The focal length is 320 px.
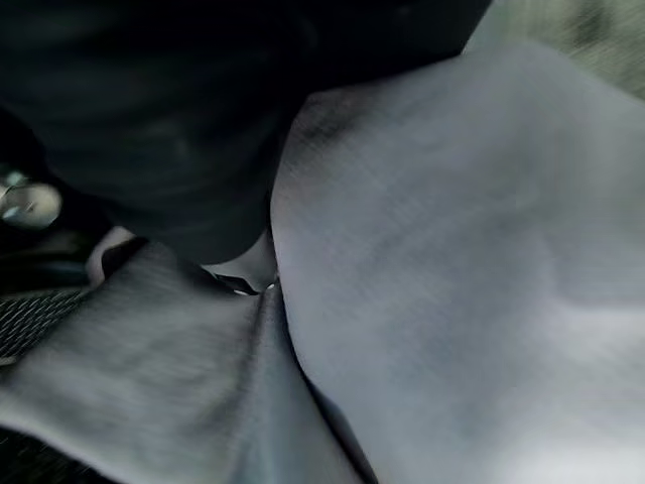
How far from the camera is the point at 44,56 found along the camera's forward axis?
2.29 inches

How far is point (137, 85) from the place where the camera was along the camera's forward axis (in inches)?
2.60

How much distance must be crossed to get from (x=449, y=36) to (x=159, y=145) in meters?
0.070

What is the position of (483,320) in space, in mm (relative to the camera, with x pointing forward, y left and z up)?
(93, -51, -18)

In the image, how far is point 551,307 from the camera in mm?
86

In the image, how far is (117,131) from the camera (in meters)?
0.074

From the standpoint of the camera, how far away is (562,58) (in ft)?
0.301

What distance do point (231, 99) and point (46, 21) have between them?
36mm

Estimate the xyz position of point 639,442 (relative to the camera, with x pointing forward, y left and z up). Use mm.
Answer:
(50, -53, -30)

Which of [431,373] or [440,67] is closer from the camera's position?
[440,67]

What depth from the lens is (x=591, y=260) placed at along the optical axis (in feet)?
0.273

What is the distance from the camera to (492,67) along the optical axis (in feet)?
0.307

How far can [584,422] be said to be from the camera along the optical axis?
80mm

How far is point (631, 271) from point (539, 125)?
0.151 feet

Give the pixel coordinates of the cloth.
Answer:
(443,252)

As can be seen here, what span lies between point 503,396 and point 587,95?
8.8cm

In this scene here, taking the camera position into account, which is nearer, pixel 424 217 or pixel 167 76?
pixel 167 76
